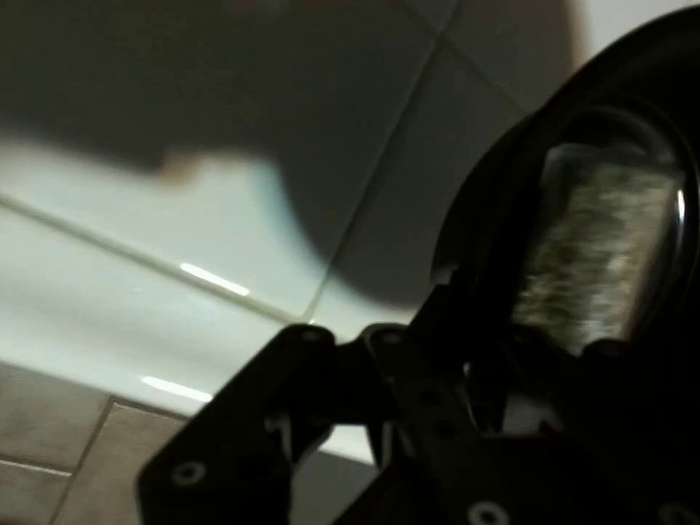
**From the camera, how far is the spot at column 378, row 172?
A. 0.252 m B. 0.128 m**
A

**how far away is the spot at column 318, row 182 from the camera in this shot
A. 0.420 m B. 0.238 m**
B

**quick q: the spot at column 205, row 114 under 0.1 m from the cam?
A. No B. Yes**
A

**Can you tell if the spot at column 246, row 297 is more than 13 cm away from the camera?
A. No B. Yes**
B

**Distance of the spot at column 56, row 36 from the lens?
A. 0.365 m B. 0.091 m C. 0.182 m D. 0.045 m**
C

